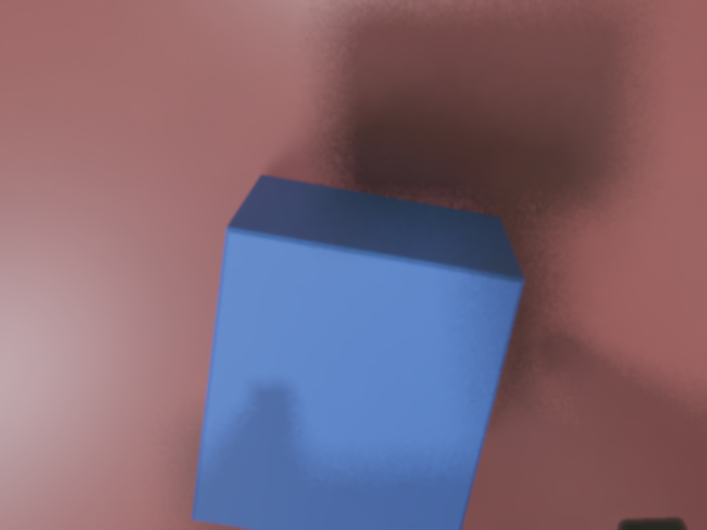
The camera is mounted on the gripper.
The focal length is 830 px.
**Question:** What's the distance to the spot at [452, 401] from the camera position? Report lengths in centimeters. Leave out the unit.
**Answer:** 17.9

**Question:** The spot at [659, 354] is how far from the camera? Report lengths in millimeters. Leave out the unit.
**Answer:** 224

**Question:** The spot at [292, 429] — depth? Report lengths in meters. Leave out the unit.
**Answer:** 0.184

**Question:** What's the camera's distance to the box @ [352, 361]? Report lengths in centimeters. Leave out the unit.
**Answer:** 17.7

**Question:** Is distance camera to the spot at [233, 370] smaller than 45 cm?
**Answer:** yep

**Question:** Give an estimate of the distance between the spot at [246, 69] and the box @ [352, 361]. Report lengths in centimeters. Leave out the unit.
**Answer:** 7.8

